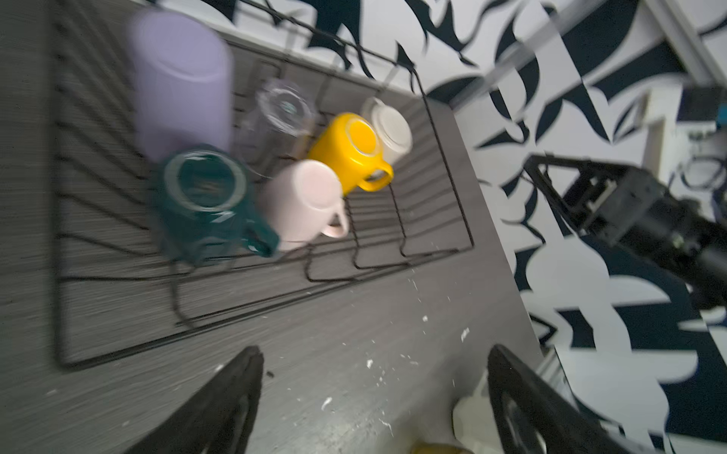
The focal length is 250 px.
closest to lens, pixel column 166, row 103 or pixel column 298, row 94: pixel column 166, row 103
pixel column 298, row 94 → pixel column 81, row 421 length (inches): 13.3
spatial distance pixel column 166, row 103 to pixel column 391, row 329 (inches): 15.1
nearer to lens (pixel column 391, row 329 / pixel column 654, row 52): pixel column 391, row 329
measured depth of pixel column 309, row 378 (inches): 12.4
pixel column 427, row 381 depth value (inches): 16.4
